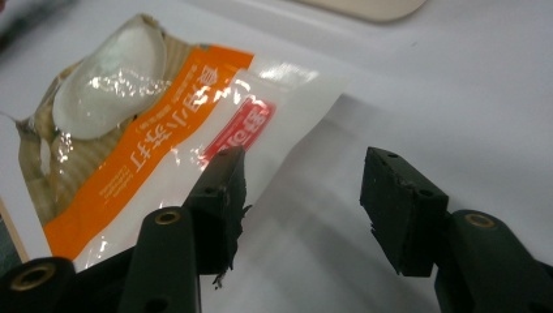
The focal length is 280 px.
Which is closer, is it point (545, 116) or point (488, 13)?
point (545, 116)

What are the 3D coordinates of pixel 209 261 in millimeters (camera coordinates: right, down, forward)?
(-18, 28, 76)

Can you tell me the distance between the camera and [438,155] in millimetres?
127

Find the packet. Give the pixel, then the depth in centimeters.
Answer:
[162,124], 17.2 centimeters

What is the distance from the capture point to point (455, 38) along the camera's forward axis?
0.491 feet

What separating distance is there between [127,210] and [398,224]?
0.473ft

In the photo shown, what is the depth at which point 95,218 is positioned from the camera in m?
0.164

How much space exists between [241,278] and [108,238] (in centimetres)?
8.2

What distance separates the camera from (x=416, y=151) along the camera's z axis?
0.429 ft

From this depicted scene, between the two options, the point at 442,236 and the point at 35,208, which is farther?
the point at 35,208

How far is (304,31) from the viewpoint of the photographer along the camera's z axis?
187 millimetres

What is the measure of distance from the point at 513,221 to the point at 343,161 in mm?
70

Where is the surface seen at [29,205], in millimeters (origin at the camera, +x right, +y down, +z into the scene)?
(-171, 34, 195)

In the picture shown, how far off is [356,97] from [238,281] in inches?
4.35

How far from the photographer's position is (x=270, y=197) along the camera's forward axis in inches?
5.64

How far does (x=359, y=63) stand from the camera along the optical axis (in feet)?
0.532

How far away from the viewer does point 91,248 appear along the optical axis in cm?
15.6

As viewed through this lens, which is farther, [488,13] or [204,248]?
[488,13]
